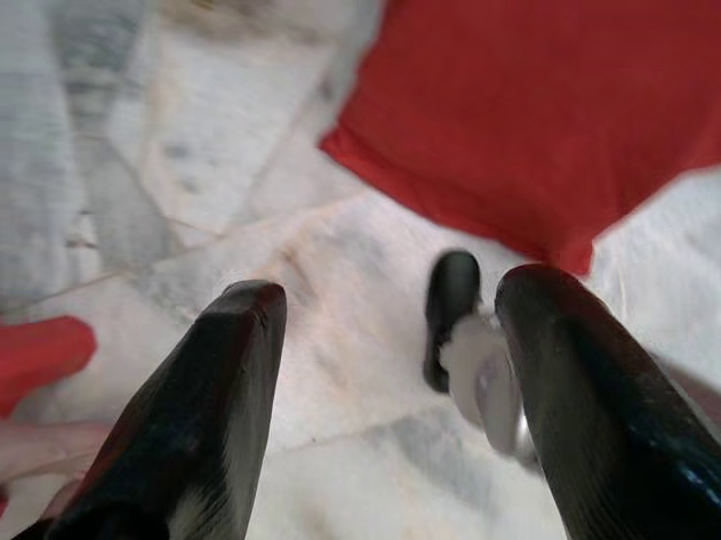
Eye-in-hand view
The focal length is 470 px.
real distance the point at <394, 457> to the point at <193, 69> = 60 centimetres
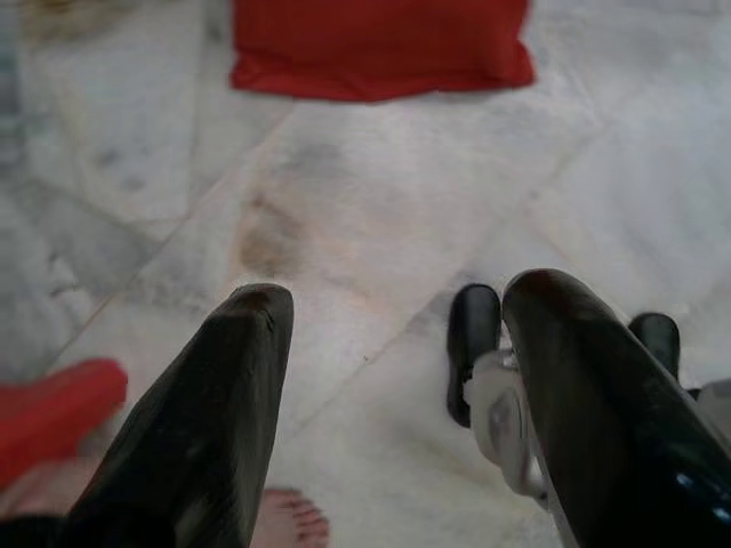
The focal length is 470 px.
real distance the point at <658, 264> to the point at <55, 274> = 83 centimetres
